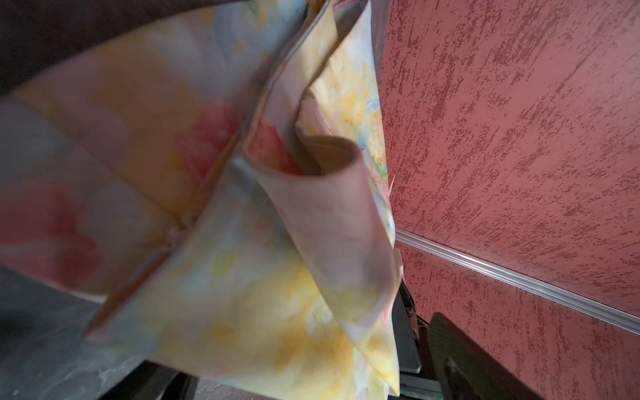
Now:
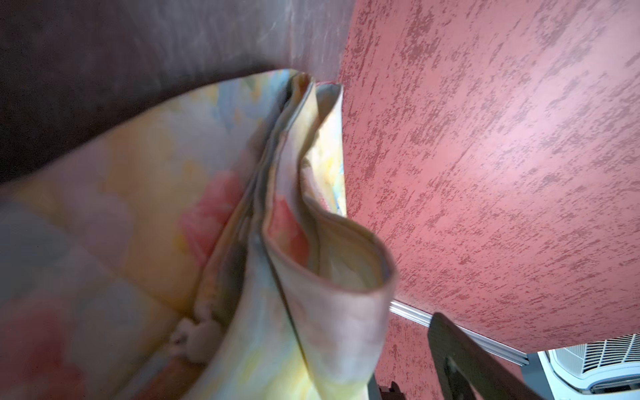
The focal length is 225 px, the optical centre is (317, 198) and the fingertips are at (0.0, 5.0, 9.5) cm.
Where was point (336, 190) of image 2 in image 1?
[365, 130]
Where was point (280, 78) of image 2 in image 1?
[293, 4]
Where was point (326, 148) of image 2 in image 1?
[344, 80]
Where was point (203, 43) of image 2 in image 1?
out of view
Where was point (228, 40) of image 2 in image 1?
out of view
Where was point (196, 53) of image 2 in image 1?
out of view
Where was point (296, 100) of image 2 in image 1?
[306, 25]
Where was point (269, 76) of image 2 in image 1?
[279, 2]
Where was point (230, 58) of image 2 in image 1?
out of view
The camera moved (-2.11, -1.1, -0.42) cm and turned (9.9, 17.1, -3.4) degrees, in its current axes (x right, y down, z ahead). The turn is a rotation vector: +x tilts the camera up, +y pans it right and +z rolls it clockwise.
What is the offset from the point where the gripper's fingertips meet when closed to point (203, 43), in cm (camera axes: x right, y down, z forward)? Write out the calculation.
In image 1: out of view, so can't triangulate
Depth ≈ 8.5 cm
Right of the camera ≈ -4.3 cm
Down from the camera ≈ -5.5 cm
Offset = (right, down, depth) - fingertips = (-4.3, -5.5, 8.5) - (0.0, 5.0, 9.5) = (-4.3, -10.5, -1.0) cm
Is that point where the fingertips would close? no
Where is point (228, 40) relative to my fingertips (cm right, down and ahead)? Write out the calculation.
In image 1: out of view, so can't triangulate
Depth ≈ 9.7 cm
Right of the camera ≈ -3.9 cm
Down from the camera ≈ -6.4 cm
Offset = (right, down, depth) - fingertips = (-3.9, -6.4, 9.7) - (0.0, 5.0, 9.5) = (-3.9, -11.4, 0.2) cm
Is that point where the fingertips would close? no
